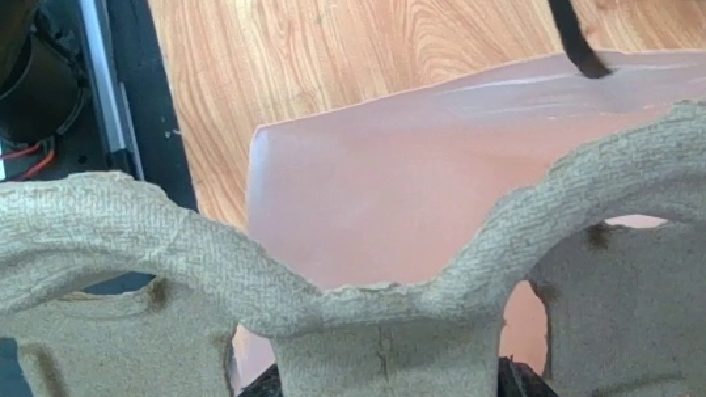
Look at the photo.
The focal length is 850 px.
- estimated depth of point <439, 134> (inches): 19.9
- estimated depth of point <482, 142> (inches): 19.6
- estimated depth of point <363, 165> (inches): 20.3
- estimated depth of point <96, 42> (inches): 23.8
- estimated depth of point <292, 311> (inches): 4.0
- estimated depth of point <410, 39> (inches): 21.2
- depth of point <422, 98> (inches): 20.4
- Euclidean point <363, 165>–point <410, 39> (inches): 3.5
